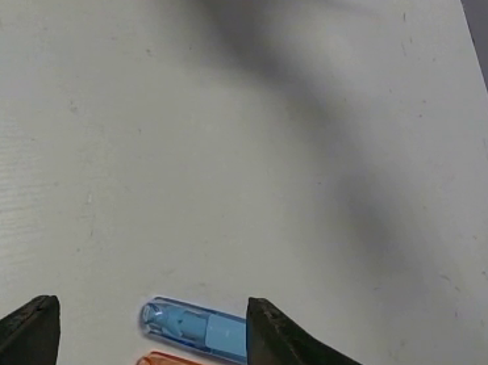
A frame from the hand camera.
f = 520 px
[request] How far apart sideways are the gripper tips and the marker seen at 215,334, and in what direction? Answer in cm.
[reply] It's 3.1 centimeters to the right.
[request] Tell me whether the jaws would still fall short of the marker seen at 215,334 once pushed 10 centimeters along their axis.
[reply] no
